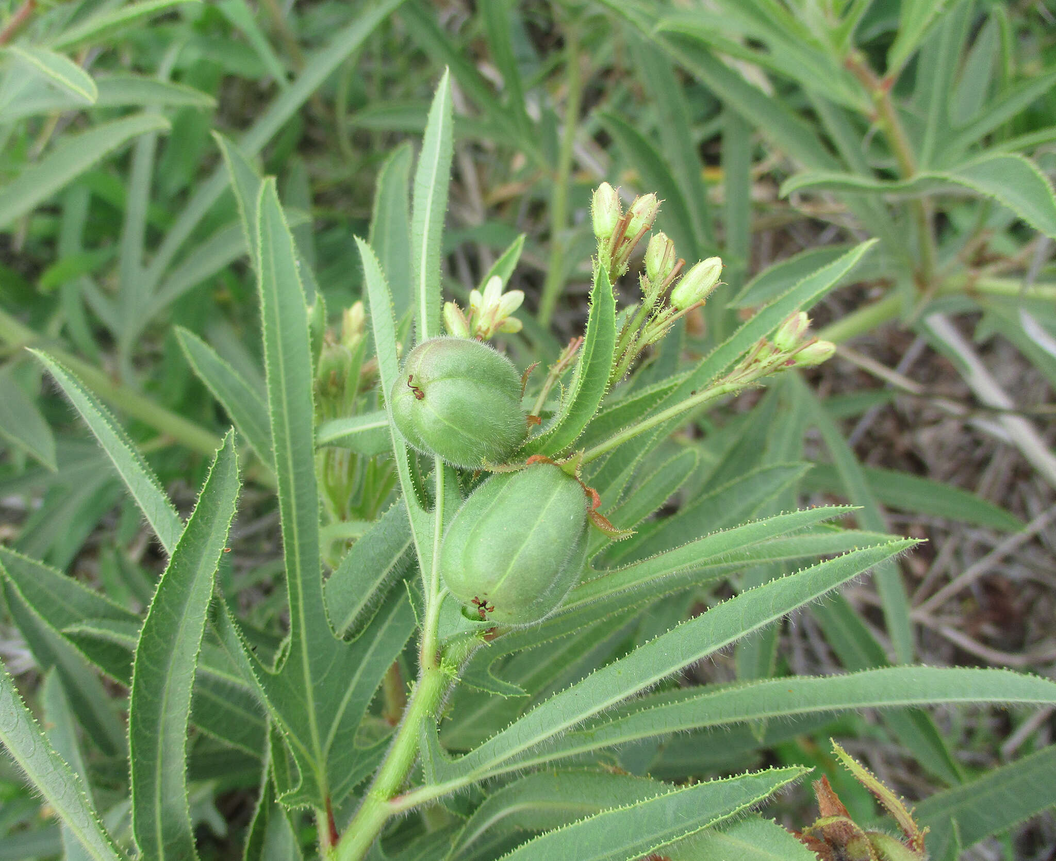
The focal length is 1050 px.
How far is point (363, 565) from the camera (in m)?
0.191
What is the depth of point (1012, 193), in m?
0.231
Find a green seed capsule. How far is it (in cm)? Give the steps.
Location: (516, 544)
Endpoints: (474, 614), (565, 472)
Span in pixels = sqrt((565 - 474)**2 + (614 - 472)**2) = 169 px
True span ~ 2.4 cm
Distance = focal length * true span / span in pixels = 1050 * 2.4 / 169 = 14.9 cm
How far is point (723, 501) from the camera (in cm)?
22.1
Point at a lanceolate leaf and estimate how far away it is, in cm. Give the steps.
Location: (662, 658)
Endpoints: (438, 777), (907, 540)
Span in pixels = sqrt((907 - 438)**2 + (777 - 540)**2) = 525 px
True span ~ 8.0 cm
Distance = focal length * true span / span in pixels = 1050 * 8.0 / 525 = 16.0 cm
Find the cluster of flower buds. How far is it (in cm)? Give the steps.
Location: (656, 286)
Endpoints: (618, 379), (654, 196)
Span in pixels = sqrt((654 - 618)**2 + (379 - 196)**2) = 187 px
True span ~ 2.9 cm
Distance = focal length * true span / span in pixels = 1050 * 2.9 / 187 = 16.3 cm
